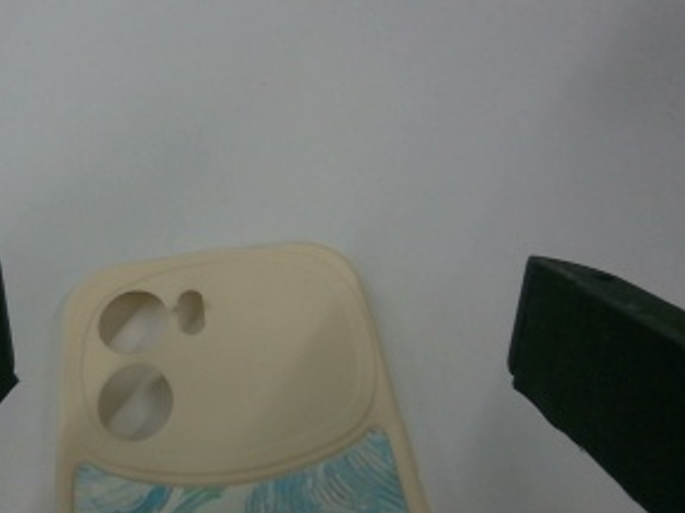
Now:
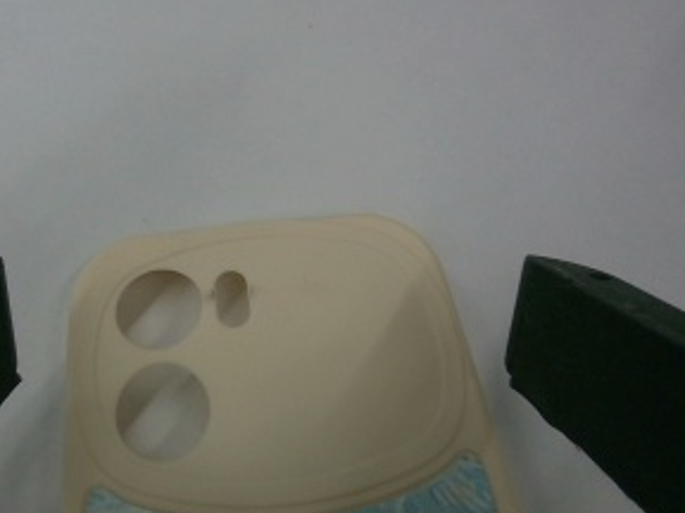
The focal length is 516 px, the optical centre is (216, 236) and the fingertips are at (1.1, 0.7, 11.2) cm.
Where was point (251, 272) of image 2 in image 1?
[207, 290]
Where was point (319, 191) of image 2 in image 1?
[268, 223]
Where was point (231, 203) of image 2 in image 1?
[196, 234]
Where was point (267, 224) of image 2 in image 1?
[221, 251]
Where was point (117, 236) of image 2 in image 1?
[101, 264]
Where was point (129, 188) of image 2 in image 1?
[111, 224]
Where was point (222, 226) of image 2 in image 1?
[185, 254]
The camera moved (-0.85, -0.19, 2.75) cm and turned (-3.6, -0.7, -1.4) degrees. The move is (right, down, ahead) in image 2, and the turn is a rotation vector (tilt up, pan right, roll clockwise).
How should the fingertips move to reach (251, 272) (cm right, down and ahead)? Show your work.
Match in image 1: (207, 290)
Lens distortion: small
Without the rotation = (207, 290) rotated by (3.6, 0.7, 1.4) degrees = (212, 257)
Parallax in x = 212 - 251 = -39 px
Pixels from centre = 212 - 216 = -4 px
Depth = (focal length × move right - pixels from centre × move ahead) / parallax = (516 × (-0.85) - (-4) × 2.75) / (-39) = (-438.6 - (-11)) / (-39) = -427.6 / (-39) = 11.0 cm
Right of the camera = (x - centre x) × depth / focal length = (251 - 216) × 11.0 / 516 = 0.7 cm
Down from the camera = (y - centre y) × depth / focal length = (272 - 236) × 11.0 / 516 = 0.8 cm
From the fingertips = (right, down, depth) - fingertips = (0.7, 0.8, 11.0) - (1.1, 0.7, 11.2) = (-0.4, 0.1, -0.2) cm
Between the fingers? yes
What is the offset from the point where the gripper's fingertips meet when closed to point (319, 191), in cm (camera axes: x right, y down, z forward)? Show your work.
Match in image 1: (268, 223)
Lens distortion: small
Without the rotation = (268, 223) rotated by (3.6, 0.7, 1.4) degrees = (275, 192)
Parallax in x = 275 - 319 = -44 px
Pixels from centre = 275 - 216 = 59 px
Depth = (focal length × move right - pixels from centre × move ahead) / parallax = (516 × (-0.85) - 59 × 2.75) / (-44) = (-438.6 - 162.25) / (-44) = -600.85 / (-44) = 13.7 cm
Right of the camera = (x - centre x) × depth / focal length = (319 - 216) × 13.7 / 516 = 2.7 cm
Down from the camera = (y - centre y) × depth / focal length = (191 - 236) × 13.7 / 516 = -1.2 cm
From the fingertips = (right, down, depth) - fingertips = (2.7, -1.2, 13.7) - (1.1, 0.7, 11.2) = (1.6, -1.9, 2.5) cm
Between the fingers? no
